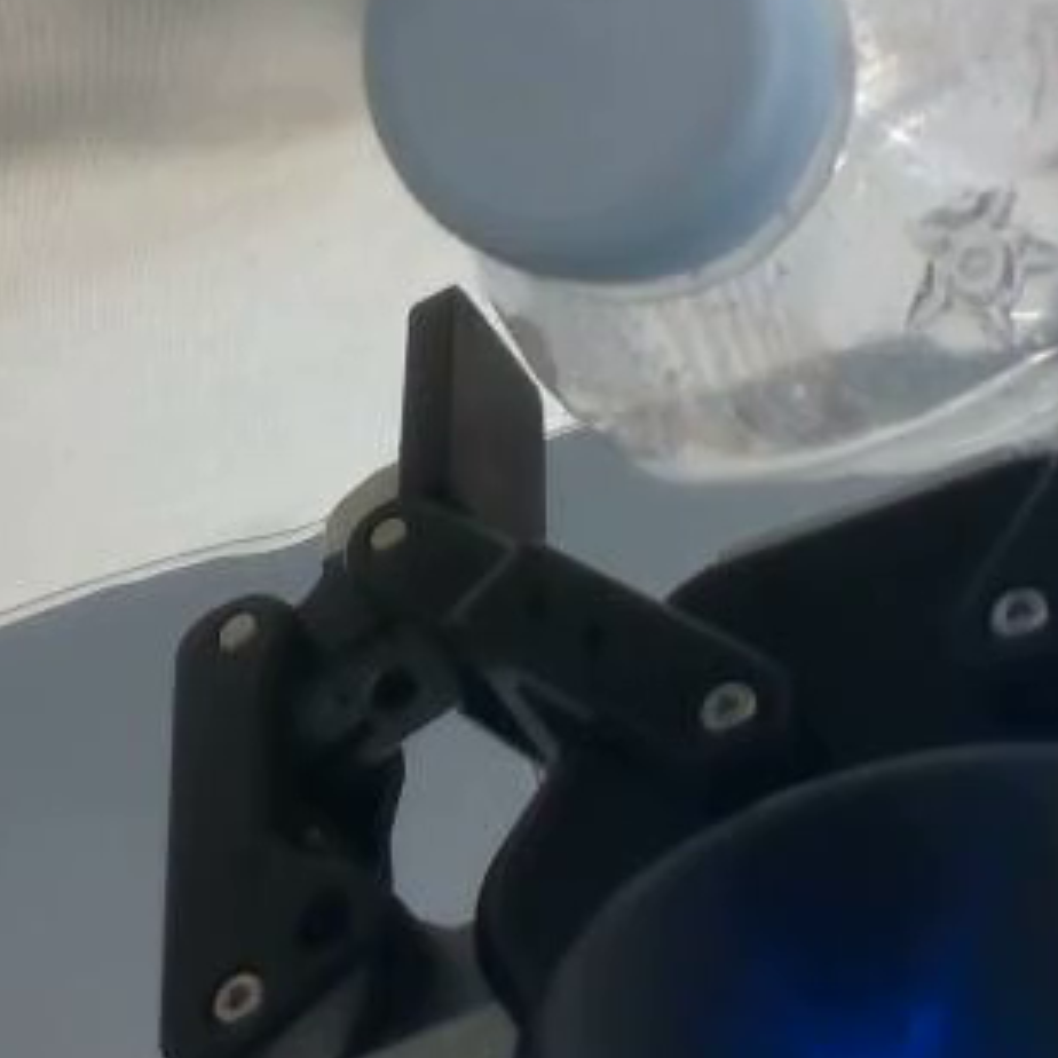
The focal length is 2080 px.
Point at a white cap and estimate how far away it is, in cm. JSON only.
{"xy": [609, 36], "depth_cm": 14.1}
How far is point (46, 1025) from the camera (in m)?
1.233
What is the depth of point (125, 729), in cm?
124.5
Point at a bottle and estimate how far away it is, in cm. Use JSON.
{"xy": [753, 97], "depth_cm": 14.3}
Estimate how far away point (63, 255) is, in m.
0.272
